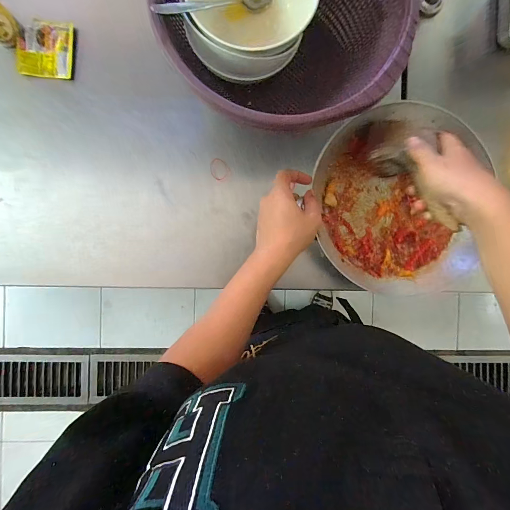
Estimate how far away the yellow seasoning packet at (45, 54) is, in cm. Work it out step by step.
Endpoints: (15, 50), (75, 50)
Actual size ~ 9.2 cm
Size in the image = 75 - 15 = 60 px
Focal length ~ 300 px
Depth = focal length * actual size / size in the image = 300 * 9.2 / 60 = 46.0 cm
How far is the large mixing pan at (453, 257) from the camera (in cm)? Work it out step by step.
Endpoints: (407, 99), (407, 294)
Actual size ~ 29.2 cm
Size in the image = 294 - 99 = 195 px
Depth = focal length * actual size / size in the image = 300 * 29.2 / 195 = 44.9 cm
